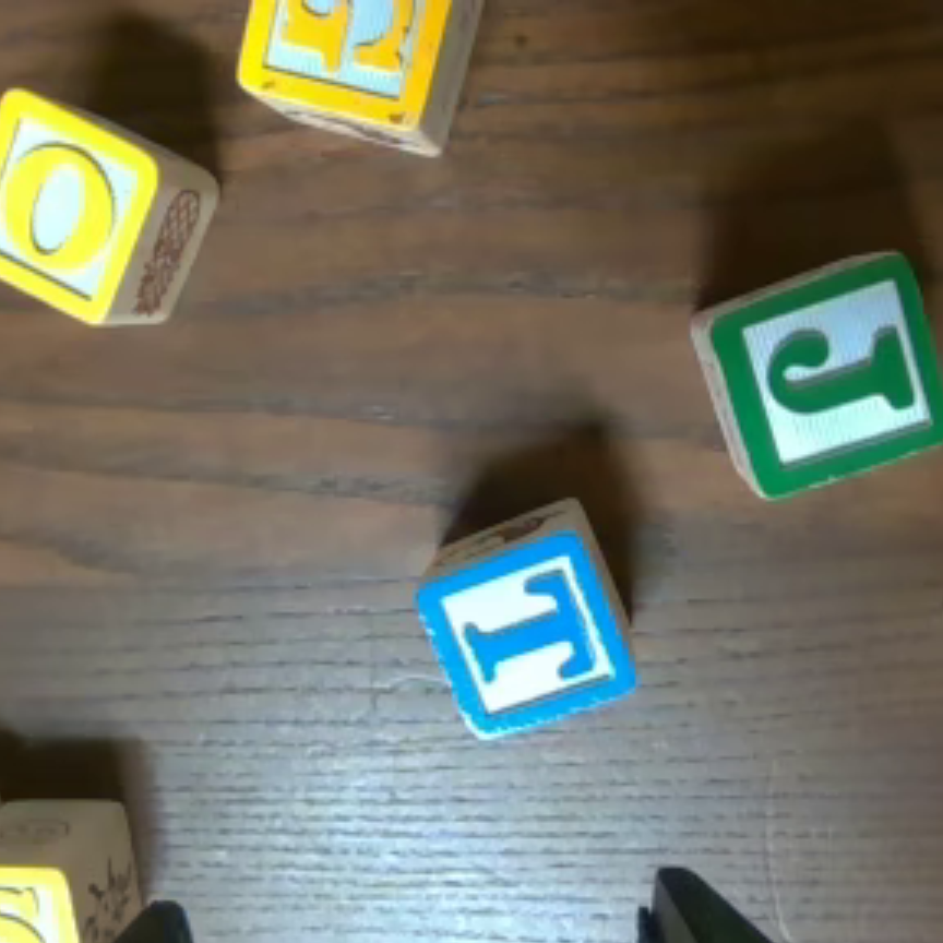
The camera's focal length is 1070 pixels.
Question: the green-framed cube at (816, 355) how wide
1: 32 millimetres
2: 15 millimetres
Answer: 1

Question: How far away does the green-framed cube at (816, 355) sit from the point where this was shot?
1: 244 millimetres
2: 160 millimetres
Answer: 2

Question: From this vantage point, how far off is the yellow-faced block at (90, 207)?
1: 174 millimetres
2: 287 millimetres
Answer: 1

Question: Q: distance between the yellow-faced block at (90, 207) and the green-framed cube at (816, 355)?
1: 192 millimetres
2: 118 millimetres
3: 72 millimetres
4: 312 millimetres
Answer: 2

